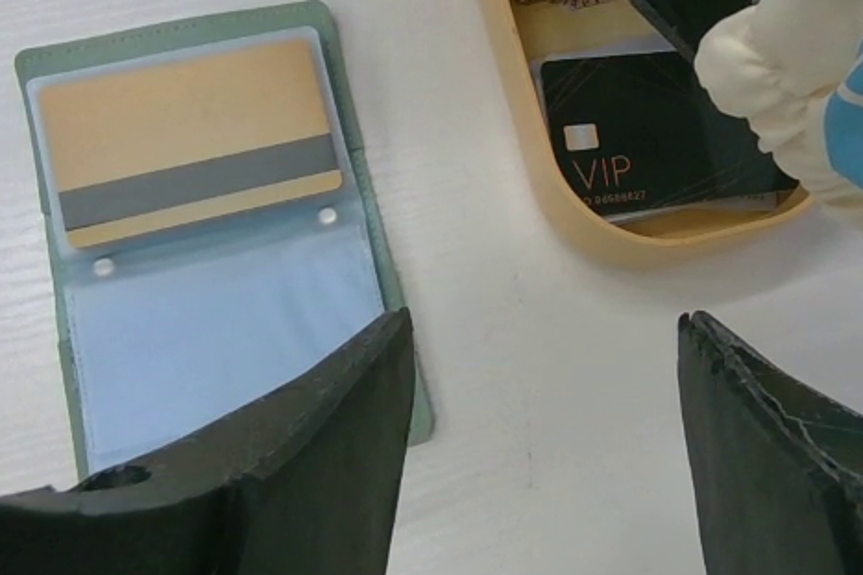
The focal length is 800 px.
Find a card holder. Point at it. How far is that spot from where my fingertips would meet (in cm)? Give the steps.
Where the fingertips would meet: at (543, 326), depth ≈ 15.0 cm
Card holder: at (220, 265), depth ≈ 25.5 cm
Ahead = object depth - fingertip depth = 25.5 - 15.0 = 10.5 cm
Right of the fingertips ≈ -10.4 cm
Down from the fingertips ≈ -0.7 cm
Straight-line distance = sqrt(ahead^2 + right^2 + down^2) = sqrt(10.5^2 + (-10.4)^2 + (-0.7)^2) = 14.8 cm
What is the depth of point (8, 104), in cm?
26.6
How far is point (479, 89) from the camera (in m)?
0.29
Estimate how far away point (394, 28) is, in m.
0.30
